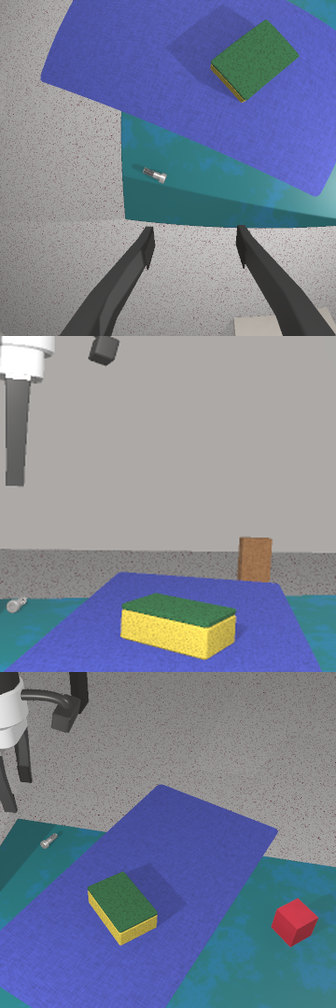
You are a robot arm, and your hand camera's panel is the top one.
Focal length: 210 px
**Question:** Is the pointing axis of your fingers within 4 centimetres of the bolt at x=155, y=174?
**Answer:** no

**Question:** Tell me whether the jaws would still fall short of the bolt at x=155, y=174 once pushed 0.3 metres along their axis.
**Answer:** no

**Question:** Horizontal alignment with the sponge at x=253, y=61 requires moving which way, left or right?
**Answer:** right

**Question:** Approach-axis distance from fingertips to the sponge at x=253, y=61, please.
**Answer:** about 120 millimetres

